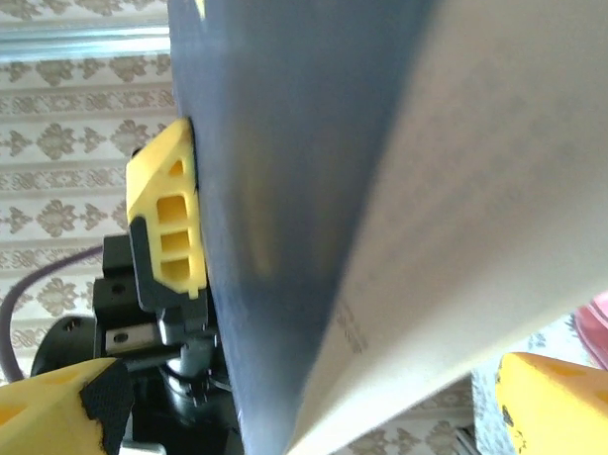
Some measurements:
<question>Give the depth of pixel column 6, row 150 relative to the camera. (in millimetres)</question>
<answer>702</answer>
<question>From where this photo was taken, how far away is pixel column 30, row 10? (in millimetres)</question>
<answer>632</answer>
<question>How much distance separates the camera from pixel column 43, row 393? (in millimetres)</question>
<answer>72</answer>
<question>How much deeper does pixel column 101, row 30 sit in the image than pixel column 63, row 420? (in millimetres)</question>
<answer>601</answer>
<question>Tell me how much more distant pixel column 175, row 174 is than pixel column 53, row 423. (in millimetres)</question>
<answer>70</answer>
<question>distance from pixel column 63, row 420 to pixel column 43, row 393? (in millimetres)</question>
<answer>7</answer>
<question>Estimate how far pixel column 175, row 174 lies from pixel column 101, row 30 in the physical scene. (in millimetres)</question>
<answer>698</answer>
